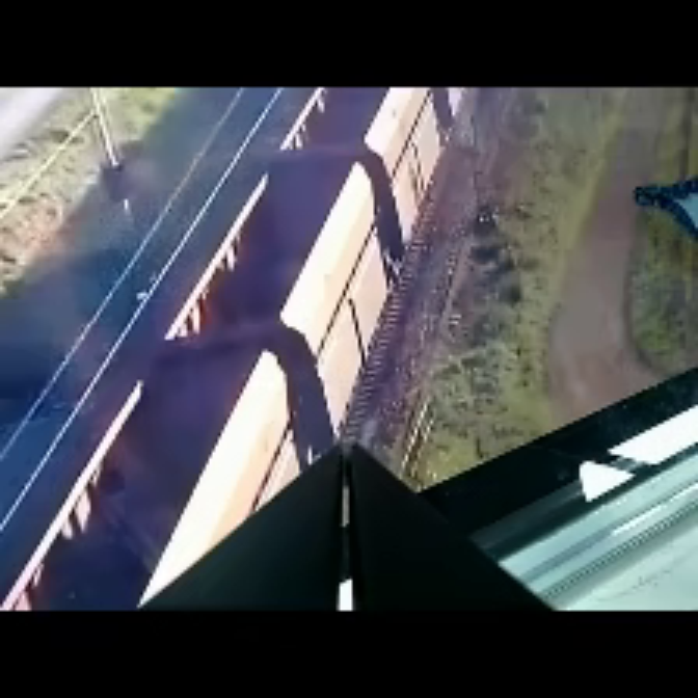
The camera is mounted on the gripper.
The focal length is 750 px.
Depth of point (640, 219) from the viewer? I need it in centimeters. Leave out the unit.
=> 46.2
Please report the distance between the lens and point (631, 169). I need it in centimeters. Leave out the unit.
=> 46.1
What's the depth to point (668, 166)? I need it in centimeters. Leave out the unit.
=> 47.4
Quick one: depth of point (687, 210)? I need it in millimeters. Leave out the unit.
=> 476
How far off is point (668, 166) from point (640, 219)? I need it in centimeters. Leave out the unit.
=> 4.4
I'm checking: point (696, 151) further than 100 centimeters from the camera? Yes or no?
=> no
